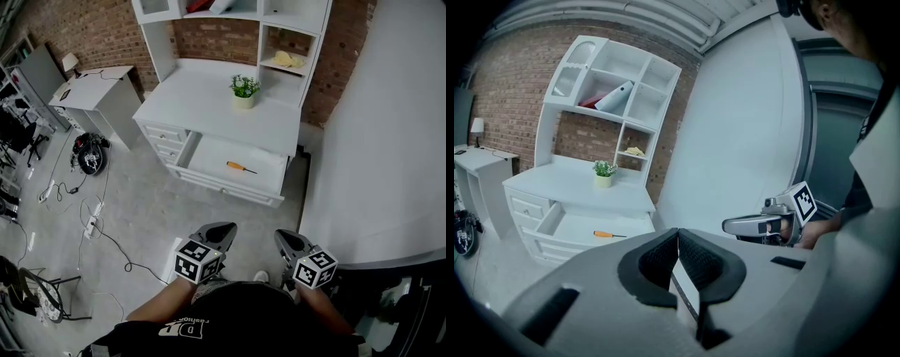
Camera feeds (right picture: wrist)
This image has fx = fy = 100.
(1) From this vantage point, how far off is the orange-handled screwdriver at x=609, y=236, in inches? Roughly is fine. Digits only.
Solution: 17
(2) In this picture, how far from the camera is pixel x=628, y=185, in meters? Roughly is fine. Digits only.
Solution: 0.84
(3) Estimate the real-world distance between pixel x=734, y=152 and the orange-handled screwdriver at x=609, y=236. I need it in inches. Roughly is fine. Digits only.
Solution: 33
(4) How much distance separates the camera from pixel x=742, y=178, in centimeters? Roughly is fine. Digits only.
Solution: 51
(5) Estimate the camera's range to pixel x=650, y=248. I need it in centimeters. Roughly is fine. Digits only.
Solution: 6
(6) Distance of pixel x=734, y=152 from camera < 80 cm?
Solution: Yes.
